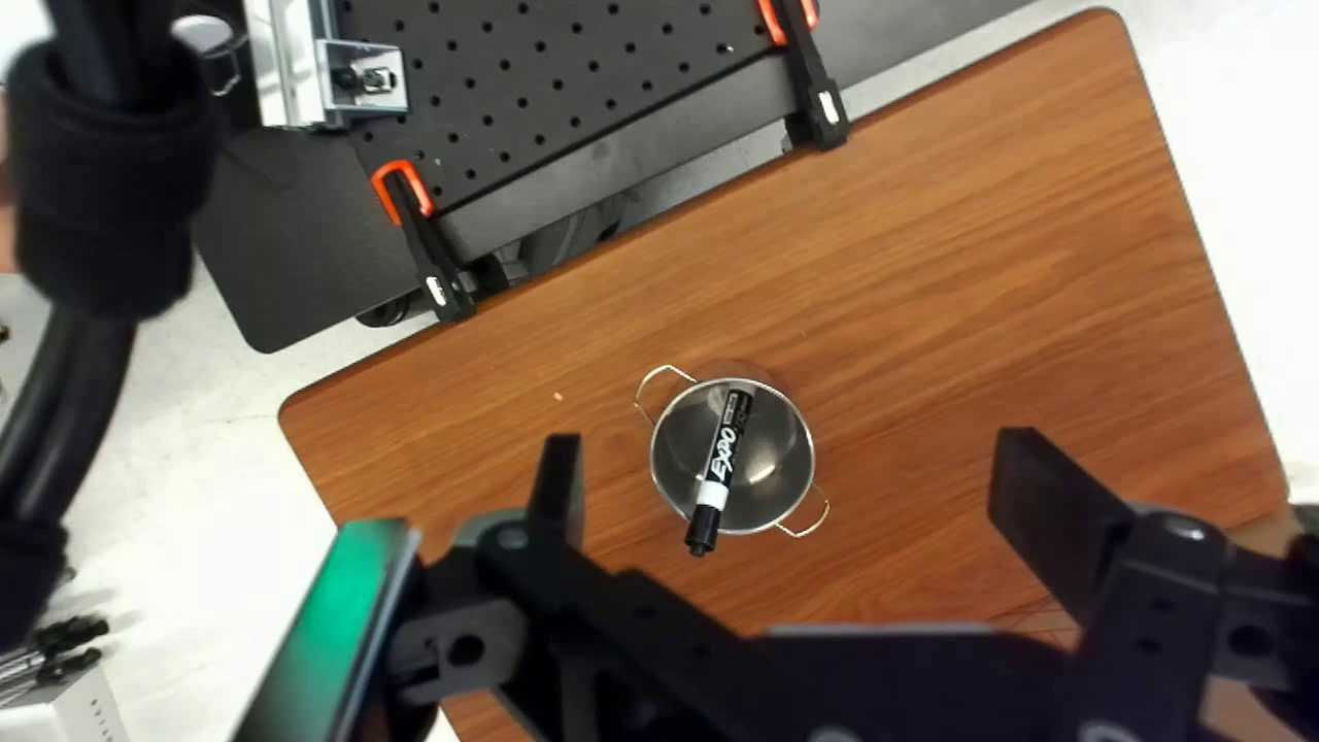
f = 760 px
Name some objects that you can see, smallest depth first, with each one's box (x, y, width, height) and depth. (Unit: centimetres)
- black orange clamp: [757, 0, 93, 150]; 45.2 cm
- black Expo marker: [685, 389, 68, 169]; 45.8 cm
- silver metal bracket: [243, 0, 165, 129]; 46.5 cm
- black perforated metal board: [338, 0, 433, 208]; 49.1 cm
- silver metal pot: [634, 365, 197, 173]; 49.5 cm
- black orange clamp: [371, 161, 105, 161]; 49.5 cm
- black perforated metal board: [194, 0, 841, 352]; 52.7 cm

